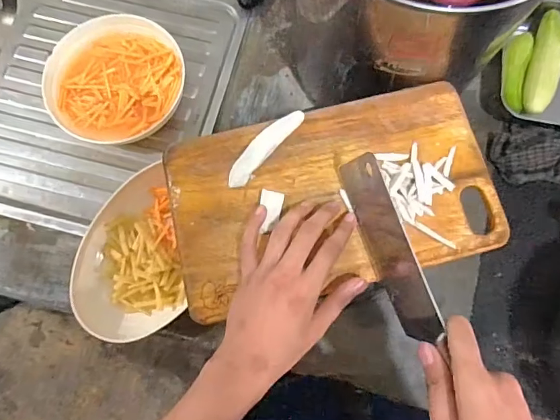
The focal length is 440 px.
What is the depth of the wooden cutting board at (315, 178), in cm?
43.6
